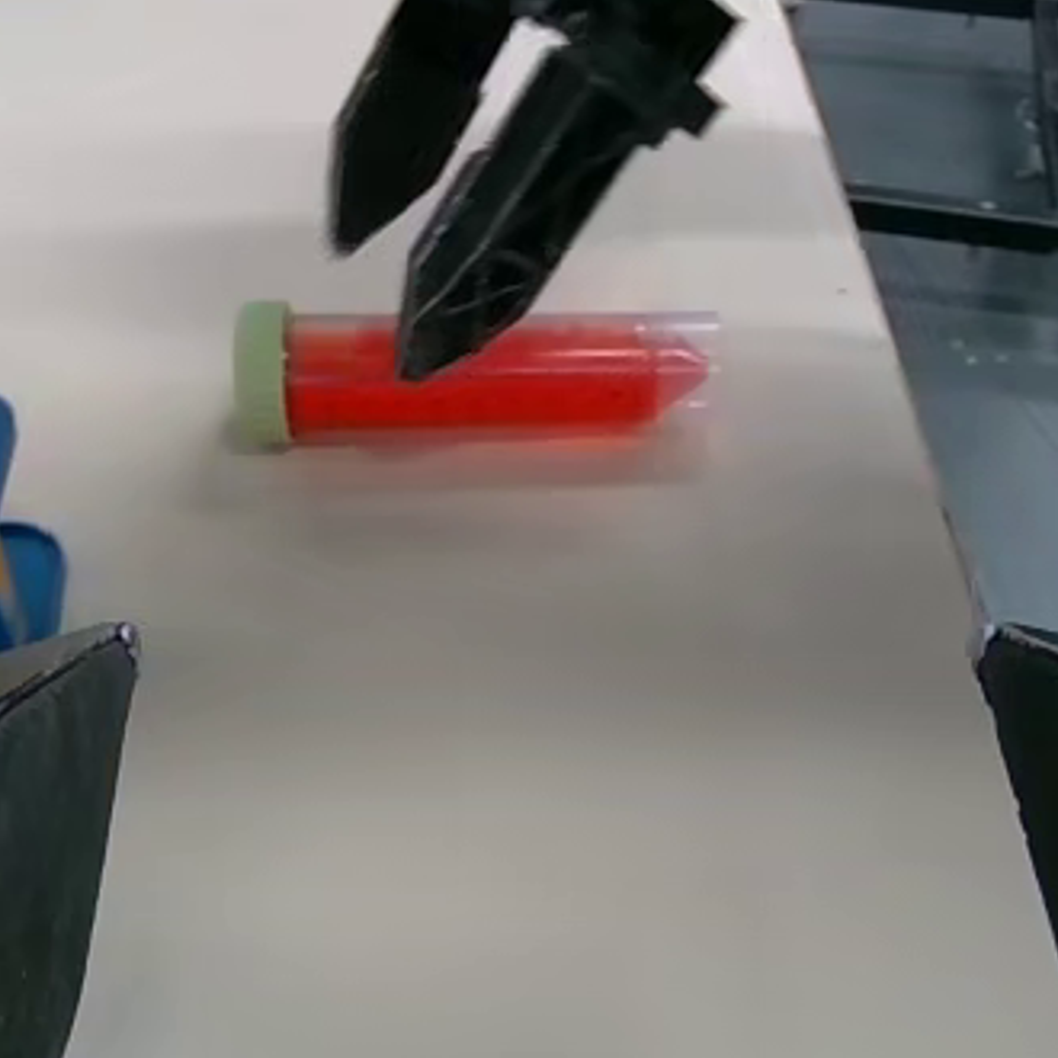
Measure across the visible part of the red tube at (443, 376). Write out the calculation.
Actual span ≈ 11.2 cm
Opposite edges: (235, 376), (703, 376)
Apparent span = 703 − 235 = 468 px
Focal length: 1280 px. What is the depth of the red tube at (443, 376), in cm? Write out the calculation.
Distance = focal length × actual span ÷ apparent span = 1280 × 11.2 ÷ 468 = 30.6 cm
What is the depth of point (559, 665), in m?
0.262
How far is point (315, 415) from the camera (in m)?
0.303
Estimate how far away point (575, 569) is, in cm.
28.3
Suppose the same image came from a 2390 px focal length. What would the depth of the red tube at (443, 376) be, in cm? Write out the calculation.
Distance = focal length × actual span ÷ apparent span = 2390 × 11.2 ÷ 468 = 57.2 cm
